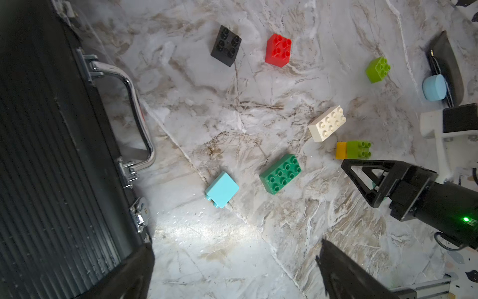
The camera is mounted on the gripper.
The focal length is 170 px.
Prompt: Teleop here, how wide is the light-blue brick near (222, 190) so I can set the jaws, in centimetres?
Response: Around 4 centimetres.

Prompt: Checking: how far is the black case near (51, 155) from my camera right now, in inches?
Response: Around 5 inches.

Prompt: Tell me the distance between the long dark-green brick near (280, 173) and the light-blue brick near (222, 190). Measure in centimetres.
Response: Around 9 centimetres.

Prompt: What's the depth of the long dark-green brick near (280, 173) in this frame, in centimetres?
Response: Around 26 centimetres.

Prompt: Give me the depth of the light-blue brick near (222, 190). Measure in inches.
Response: Around 9 inches.

